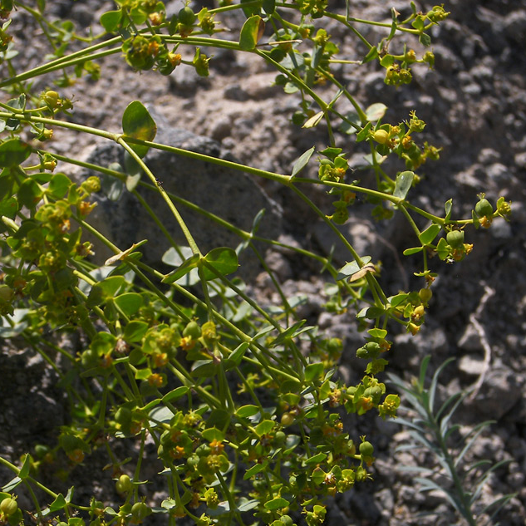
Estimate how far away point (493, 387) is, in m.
0.922
